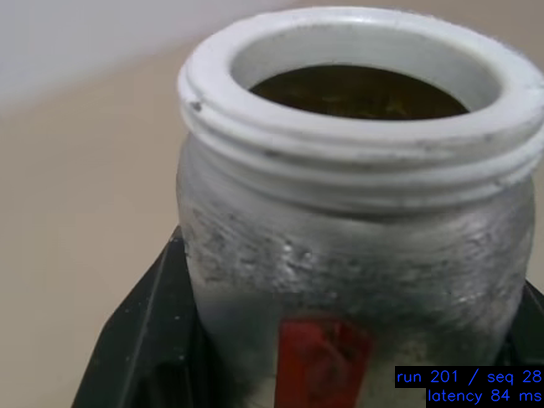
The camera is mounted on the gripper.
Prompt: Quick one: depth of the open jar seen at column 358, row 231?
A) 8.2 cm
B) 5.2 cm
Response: B

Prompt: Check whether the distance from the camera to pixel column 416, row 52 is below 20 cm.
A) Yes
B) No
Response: A

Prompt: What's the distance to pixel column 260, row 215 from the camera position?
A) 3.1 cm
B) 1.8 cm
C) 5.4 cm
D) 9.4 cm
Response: C

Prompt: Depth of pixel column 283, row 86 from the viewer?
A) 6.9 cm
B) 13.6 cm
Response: A

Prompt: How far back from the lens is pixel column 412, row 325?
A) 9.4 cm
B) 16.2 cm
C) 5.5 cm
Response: C

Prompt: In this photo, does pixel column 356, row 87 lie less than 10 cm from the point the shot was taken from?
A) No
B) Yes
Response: B

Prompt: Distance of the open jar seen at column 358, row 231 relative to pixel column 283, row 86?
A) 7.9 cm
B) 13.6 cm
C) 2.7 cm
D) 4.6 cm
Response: C

